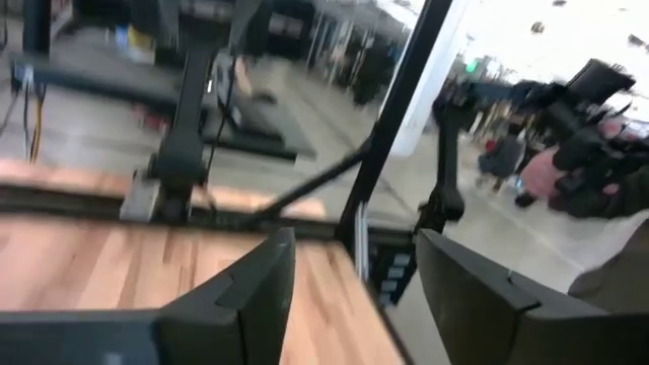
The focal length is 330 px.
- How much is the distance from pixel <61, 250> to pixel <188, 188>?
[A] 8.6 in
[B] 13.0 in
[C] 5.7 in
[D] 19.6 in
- A
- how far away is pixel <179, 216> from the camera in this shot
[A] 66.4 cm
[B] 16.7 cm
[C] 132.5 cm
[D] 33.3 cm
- A
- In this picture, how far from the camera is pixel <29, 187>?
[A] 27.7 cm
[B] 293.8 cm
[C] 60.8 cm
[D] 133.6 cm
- C
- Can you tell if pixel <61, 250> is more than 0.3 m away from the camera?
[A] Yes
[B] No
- A
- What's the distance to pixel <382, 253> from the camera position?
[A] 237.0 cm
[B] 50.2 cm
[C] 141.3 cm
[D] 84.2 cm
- D
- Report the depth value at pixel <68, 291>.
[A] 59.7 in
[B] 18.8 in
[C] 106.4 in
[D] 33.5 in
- B
